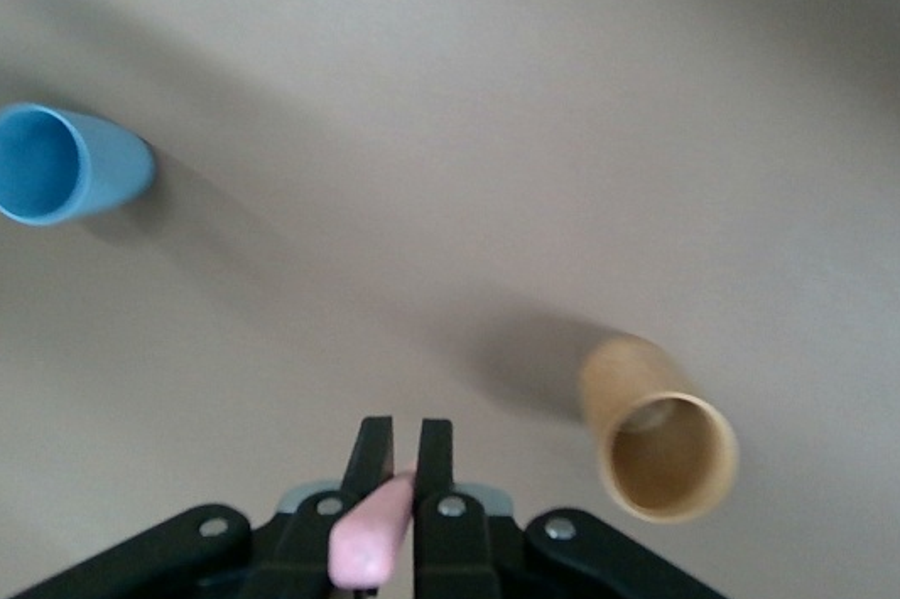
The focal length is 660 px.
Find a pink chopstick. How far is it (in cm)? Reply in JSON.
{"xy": [368, 535], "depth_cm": 10.8}
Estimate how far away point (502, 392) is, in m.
0.529
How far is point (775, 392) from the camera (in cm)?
51.0
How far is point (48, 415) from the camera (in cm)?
56.5
